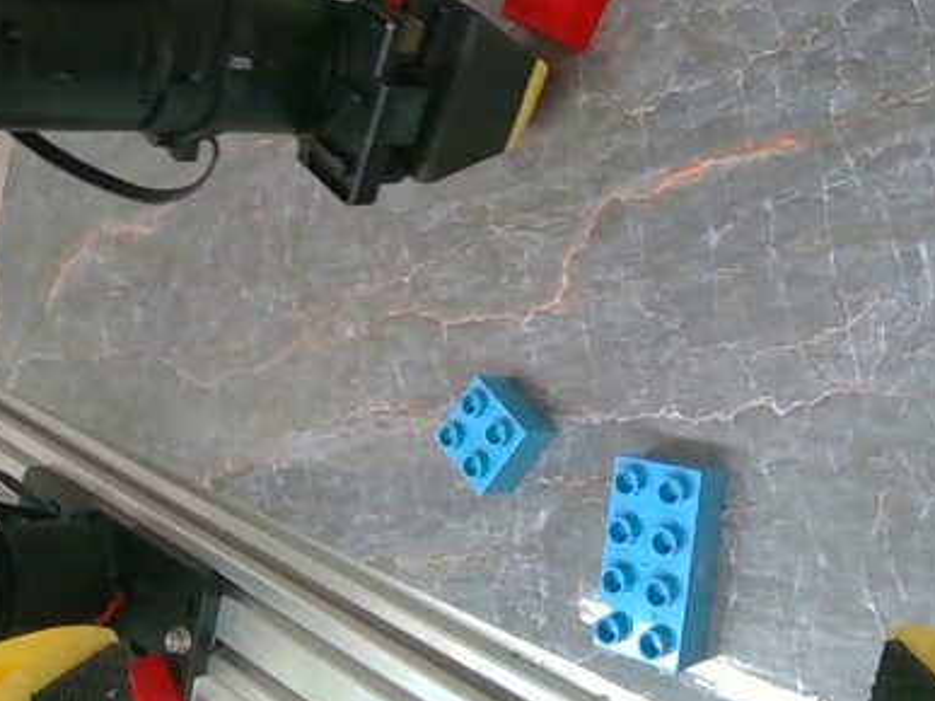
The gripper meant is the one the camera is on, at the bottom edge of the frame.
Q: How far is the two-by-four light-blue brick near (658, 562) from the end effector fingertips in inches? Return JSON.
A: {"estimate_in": 8.5}
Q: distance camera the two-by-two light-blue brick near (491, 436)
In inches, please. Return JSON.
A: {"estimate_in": 13.6}
